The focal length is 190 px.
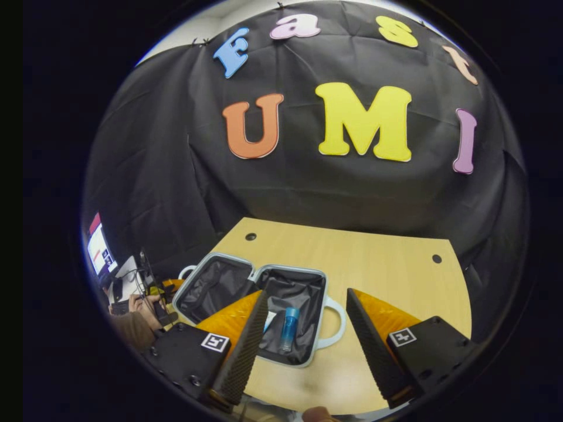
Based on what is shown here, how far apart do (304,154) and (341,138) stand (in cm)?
17.3

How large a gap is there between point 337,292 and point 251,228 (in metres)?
0.570

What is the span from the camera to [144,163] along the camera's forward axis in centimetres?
76.4

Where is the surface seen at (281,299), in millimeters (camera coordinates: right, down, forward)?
(-4, 295, 514)

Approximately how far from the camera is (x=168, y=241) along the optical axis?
966 millimetres

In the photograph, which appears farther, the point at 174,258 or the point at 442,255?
the point at 174,258

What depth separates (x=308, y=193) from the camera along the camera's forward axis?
849 millimetres

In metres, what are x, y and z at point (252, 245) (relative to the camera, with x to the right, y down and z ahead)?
(-0.131, 0.173, 0.841)

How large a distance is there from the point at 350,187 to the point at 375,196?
0.378 ft

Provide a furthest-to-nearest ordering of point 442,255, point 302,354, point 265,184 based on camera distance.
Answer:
point 265,184 > point 442,255 > point 302,354

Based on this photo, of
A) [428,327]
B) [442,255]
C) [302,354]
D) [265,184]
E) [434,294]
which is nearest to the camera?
[428,327]

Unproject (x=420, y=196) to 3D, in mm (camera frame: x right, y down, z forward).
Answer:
(579, -85, 662)

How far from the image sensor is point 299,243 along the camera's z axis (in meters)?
0.812

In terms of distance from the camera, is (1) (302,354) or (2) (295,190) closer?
(1) (302,354)

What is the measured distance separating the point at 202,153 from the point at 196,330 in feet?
3.282

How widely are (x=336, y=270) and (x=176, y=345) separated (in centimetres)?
65.7

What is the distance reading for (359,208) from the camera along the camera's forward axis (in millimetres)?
805

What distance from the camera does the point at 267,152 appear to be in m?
0.816

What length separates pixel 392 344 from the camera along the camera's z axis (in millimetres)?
58

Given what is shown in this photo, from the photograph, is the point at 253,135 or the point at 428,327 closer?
the point at 428,327

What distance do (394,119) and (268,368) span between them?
99.4cm

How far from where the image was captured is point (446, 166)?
1.798 feet

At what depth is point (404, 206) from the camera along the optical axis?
0.713 metres
